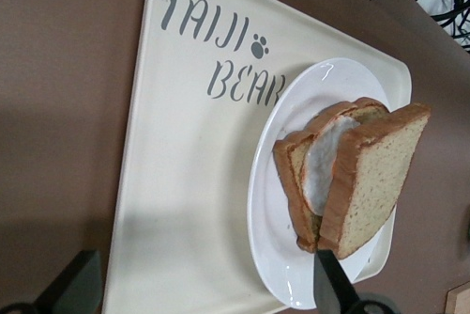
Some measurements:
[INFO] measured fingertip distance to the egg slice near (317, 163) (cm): 17.1
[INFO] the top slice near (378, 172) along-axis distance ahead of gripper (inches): 5.4
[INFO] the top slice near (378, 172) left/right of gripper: right
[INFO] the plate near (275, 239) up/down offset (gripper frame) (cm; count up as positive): -5.9
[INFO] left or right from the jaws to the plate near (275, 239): right
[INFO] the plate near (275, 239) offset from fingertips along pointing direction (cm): 15.7
